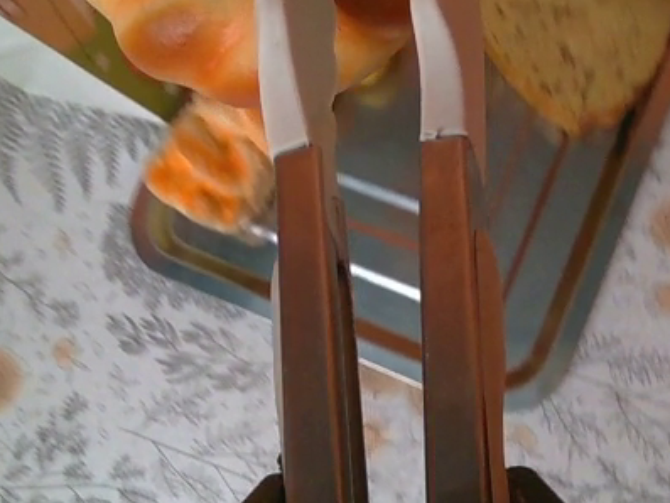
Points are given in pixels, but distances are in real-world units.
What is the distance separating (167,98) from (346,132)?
0.346 ft

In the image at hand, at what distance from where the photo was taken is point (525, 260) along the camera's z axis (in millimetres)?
337

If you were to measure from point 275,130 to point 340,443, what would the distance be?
0.047 meters

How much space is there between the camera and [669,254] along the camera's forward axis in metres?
0.320

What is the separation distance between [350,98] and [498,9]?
0.093 metres

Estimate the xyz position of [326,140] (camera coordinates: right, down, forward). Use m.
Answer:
(-0.001, -0.017, 0.104)

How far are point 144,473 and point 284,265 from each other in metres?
0.327

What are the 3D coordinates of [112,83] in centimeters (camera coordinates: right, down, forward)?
(-11.5, -8.7, 35.3)

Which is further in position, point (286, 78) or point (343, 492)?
point (286, 78)

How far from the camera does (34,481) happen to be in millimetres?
393

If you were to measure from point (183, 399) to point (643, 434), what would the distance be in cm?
24.8

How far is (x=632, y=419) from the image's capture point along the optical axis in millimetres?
313

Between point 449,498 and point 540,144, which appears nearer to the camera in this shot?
point 449,498

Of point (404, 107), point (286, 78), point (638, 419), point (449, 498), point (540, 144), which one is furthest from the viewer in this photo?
point (404, 107)

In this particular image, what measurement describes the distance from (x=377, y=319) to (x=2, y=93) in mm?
285

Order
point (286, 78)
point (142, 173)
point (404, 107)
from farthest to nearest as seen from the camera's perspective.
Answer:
1. point (142, 173)
2. point (404, 107)
3. point (286, 78)

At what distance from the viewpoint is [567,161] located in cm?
34.0

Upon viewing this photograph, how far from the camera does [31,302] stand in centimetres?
41.1

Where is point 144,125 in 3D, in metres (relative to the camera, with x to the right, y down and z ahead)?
(-0.114, -0.075, 0.409)

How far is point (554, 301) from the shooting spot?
330mm

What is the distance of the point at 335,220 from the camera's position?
9.8cm

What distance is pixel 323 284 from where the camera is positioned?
8.9 cm

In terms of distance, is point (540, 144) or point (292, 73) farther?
point (540, 144)
